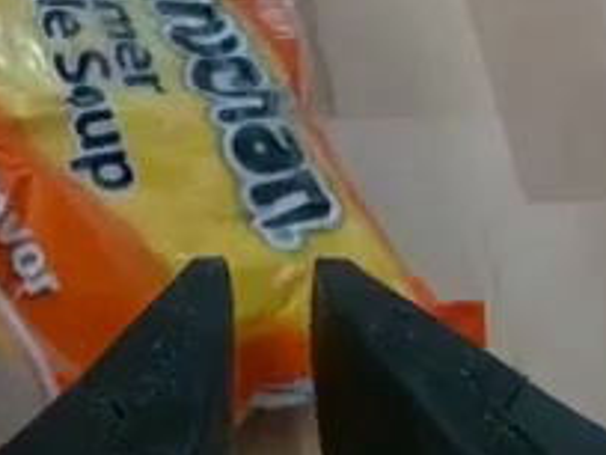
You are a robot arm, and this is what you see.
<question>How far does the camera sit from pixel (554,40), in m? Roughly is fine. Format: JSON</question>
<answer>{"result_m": 0.20}</answer>
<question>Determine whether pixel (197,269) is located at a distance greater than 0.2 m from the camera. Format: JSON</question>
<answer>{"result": false}</answer>
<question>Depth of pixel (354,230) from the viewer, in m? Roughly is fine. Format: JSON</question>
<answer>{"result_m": 0.14}</answer>
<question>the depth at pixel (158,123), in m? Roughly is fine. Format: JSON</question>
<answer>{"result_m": 0.14}</answer>
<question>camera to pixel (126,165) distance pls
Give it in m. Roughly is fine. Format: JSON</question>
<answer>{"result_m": 0.13}</answer>
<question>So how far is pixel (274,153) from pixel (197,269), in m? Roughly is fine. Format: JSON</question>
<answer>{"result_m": 0.04}</answer>
